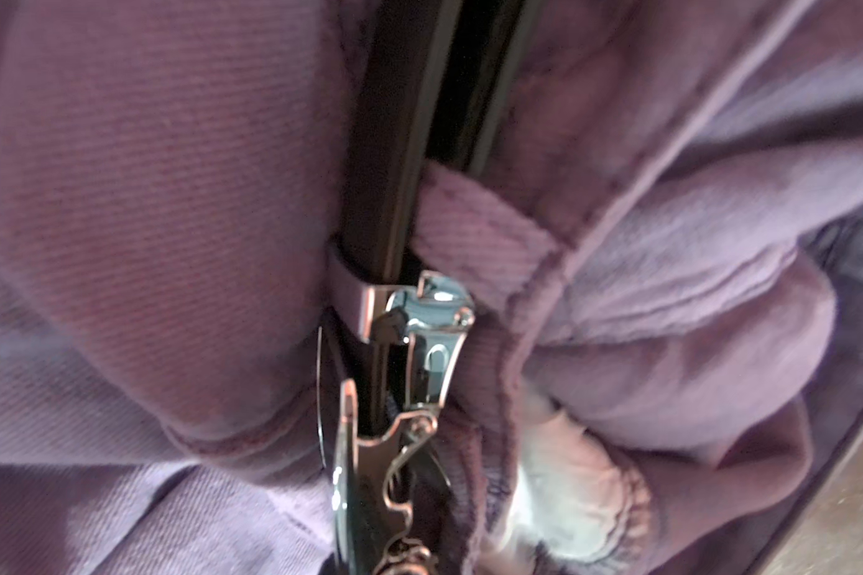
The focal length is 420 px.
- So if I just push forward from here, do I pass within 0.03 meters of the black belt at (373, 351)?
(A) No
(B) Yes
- (A)
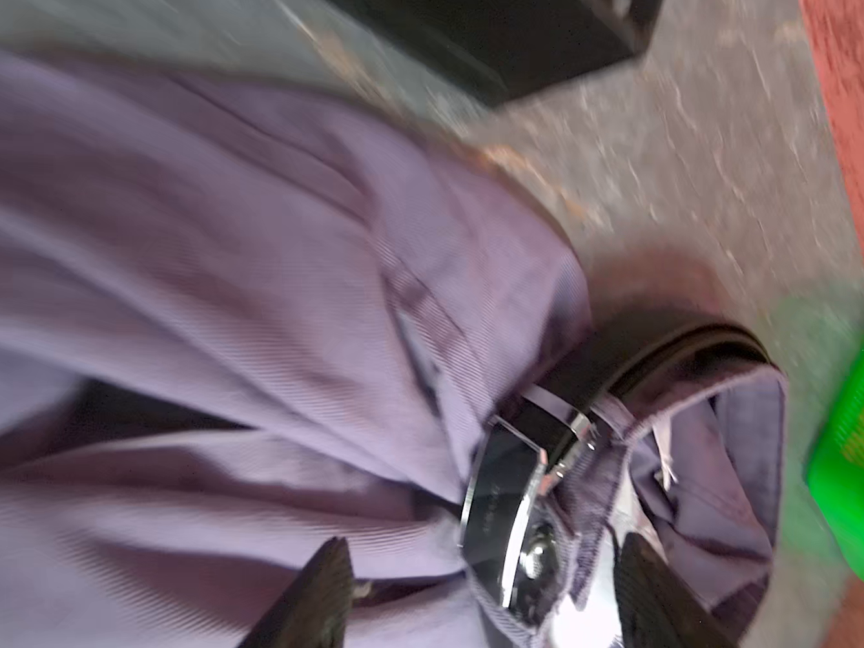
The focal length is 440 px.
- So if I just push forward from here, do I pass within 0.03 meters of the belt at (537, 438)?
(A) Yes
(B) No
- (B)
